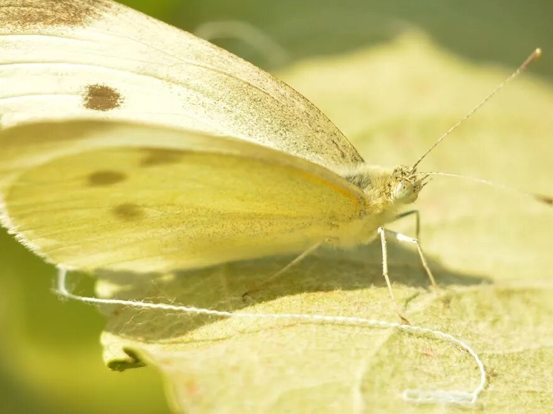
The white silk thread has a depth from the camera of 4.1 in.
